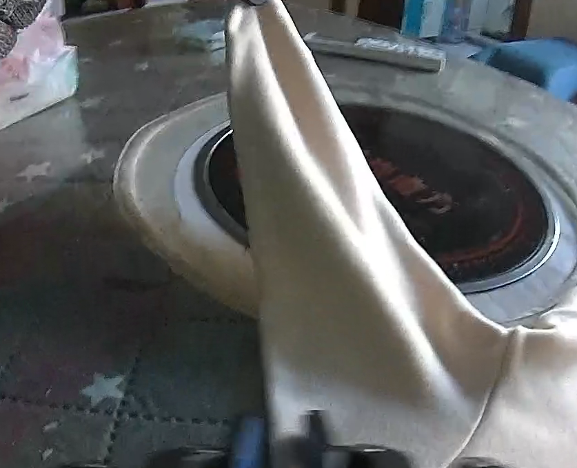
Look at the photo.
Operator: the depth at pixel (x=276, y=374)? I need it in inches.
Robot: 6.9
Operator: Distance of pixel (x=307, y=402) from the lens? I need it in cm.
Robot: 15.7
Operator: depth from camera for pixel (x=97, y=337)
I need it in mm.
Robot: 202
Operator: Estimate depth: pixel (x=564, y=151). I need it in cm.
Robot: 39.4
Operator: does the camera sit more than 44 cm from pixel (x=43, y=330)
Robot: No
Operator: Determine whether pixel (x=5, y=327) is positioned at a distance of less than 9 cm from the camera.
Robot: No
